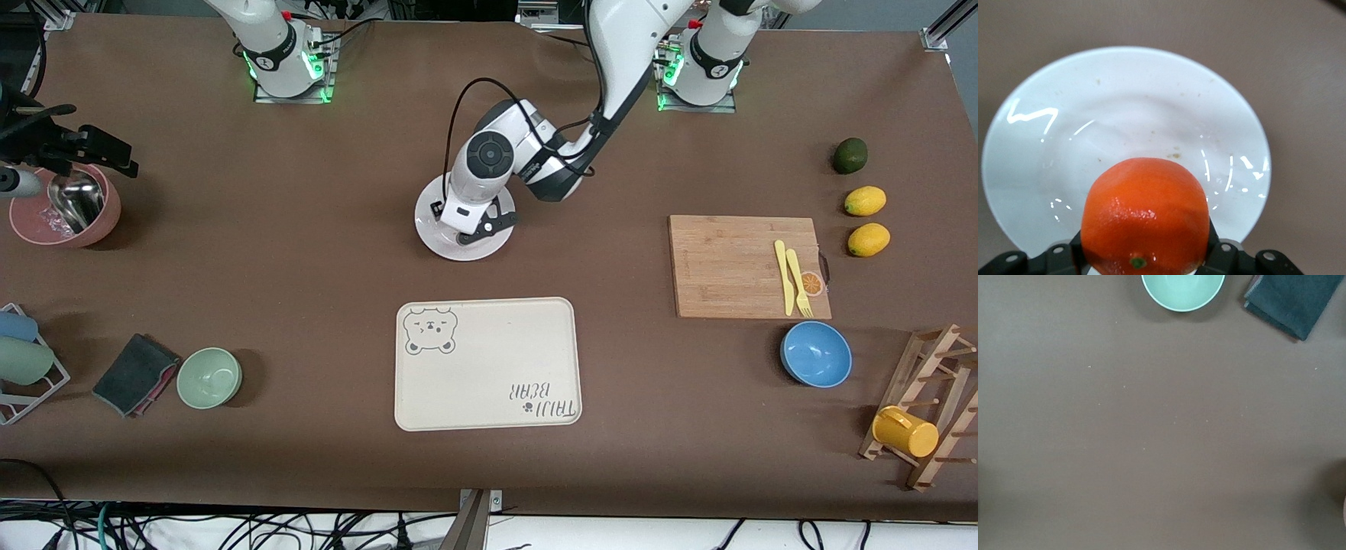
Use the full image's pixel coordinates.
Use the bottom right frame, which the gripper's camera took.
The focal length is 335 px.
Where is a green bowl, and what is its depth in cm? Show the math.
Pixel: (1184, 276)
Edge pixels: (1142, 280), (1224, 280)
Apparent size = 1224 - 1142 = 82 px
Physical size ≈ 12.0 cm
Distance from the camera = focal length * physical size / apparent size = 335 * 12.0 / 82 = 49.0 cm
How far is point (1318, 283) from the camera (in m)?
0.505
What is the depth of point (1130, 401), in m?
0.567
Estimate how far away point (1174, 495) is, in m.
0.607
